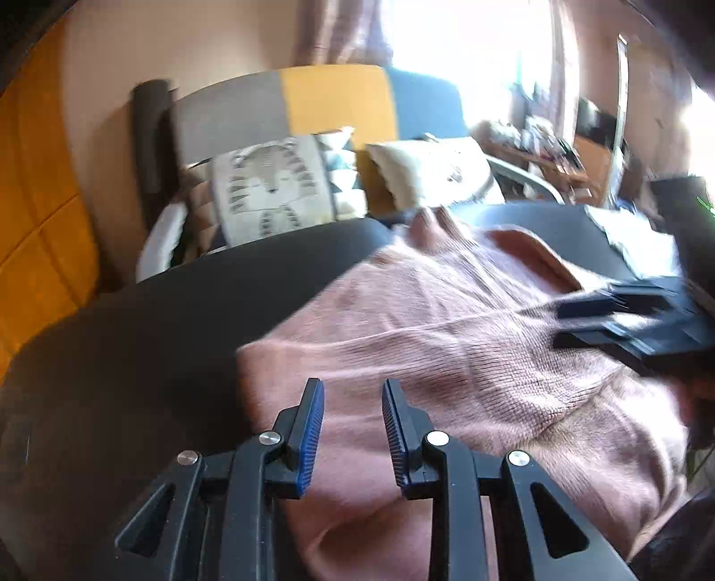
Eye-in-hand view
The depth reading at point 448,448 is 0.070 m.
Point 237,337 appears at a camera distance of 0.225 m.
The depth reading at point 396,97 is 0.730 m.
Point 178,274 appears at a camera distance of 0.298 m.
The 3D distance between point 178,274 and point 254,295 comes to 0.133 m.
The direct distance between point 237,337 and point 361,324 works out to 0.109 m.
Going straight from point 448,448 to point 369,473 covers 0.077 m.
